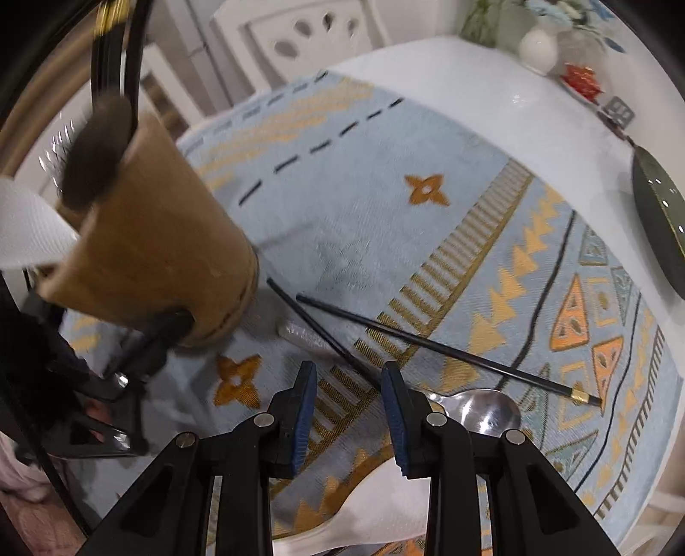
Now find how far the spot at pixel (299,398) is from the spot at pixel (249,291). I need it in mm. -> 97 millimetres
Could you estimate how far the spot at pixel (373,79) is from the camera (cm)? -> 26.7 centimetres
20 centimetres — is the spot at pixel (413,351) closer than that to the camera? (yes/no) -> yes
